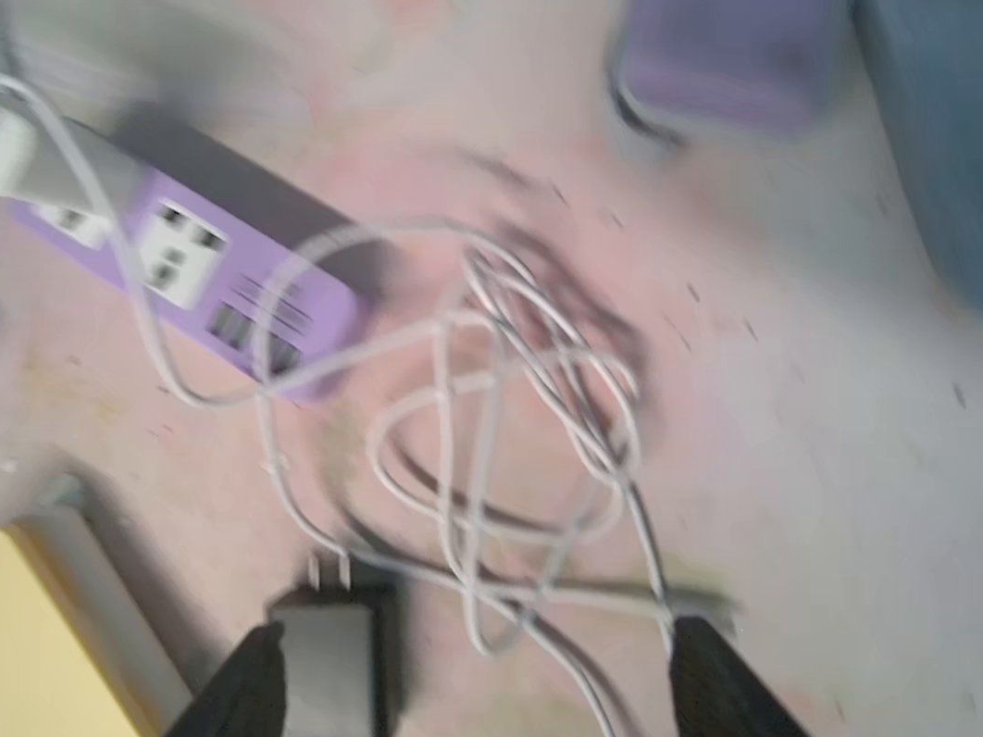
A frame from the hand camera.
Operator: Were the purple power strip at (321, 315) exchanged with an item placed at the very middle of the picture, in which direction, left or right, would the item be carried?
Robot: Left
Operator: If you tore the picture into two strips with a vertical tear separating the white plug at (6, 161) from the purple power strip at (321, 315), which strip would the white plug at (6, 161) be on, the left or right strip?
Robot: Left
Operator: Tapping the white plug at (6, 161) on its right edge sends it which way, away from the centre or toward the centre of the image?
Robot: Away from the centre
